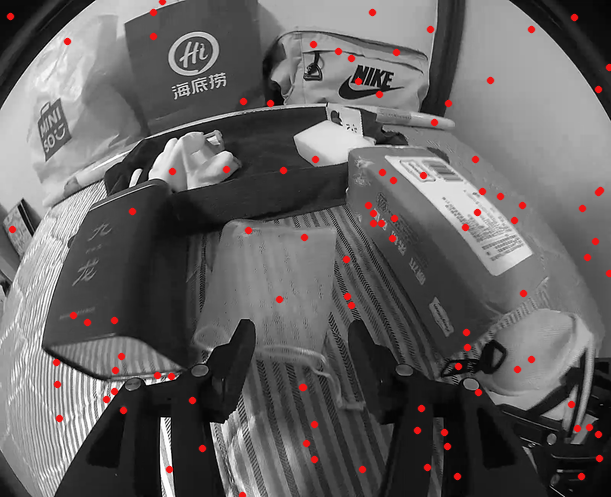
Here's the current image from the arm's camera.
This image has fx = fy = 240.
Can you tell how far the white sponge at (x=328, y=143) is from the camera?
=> 0.209 m
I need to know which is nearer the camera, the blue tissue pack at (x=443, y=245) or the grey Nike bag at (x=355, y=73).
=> the blue tissue pack
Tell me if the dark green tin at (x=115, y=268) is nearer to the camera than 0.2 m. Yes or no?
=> yes
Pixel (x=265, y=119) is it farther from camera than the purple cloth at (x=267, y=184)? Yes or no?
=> yes
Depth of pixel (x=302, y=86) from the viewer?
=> 0.324 m
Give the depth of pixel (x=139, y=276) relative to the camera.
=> 0.091 m
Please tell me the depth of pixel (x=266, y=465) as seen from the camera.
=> 0.088 m
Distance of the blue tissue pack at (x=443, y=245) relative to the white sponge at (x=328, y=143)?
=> 0.158 m
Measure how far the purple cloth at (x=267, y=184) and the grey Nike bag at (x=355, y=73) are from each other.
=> 0.331 m
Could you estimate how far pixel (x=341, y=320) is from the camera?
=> 0.140 m
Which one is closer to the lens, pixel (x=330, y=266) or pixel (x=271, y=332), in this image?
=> pixel (x=271, y=332)
